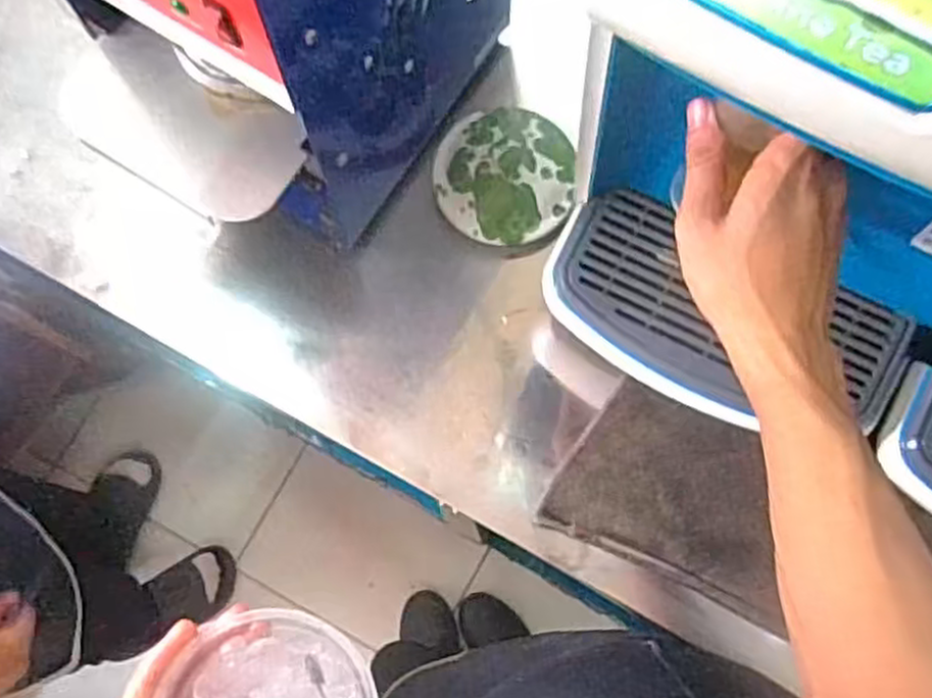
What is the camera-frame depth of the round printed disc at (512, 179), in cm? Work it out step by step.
Edge pixels: (505, 106), (505, 252)
Real size across the line of sight ≈ 12.0 cm
Size in pixels = 252 - 106 = 146 px
Focal length ≈ 780 px
Distance from the camera = focal length * real size / size in pixels = 780 * 12.0 / 146 = 64.1 cm
